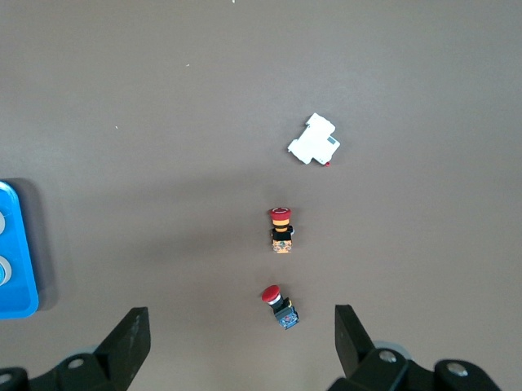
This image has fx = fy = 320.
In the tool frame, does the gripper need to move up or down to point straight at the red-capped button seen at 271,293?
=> down
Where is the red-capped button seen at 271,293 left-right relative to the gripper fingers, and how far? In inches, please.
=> 1.2 in to the right
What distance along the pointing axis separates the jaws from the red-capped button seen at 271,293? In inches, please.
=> 16.0 in
